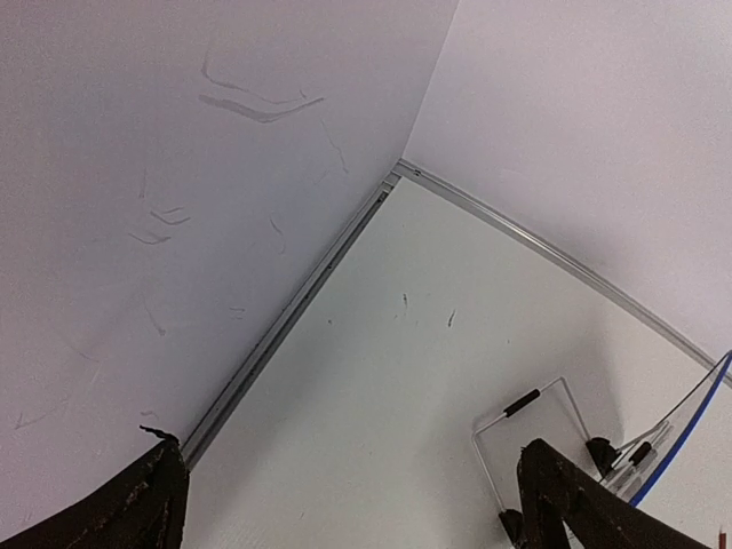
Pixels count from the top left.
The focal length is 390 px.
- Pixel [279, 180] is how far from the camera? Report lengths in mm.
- Looks like 262 millimeters.
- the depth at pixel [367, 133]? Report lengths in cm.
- Close to 38.6 centimeters.
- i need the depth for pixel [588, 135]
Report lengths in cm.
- Its depth is about 45.3 centimeters.
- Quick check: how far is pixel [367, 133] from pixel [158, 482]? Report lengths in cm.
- Approximately 36.8 centimeters.
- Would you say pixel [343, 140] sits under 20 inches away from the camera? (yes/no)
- yes
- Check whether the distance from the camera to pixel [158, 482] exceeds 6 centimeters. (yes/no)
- yes
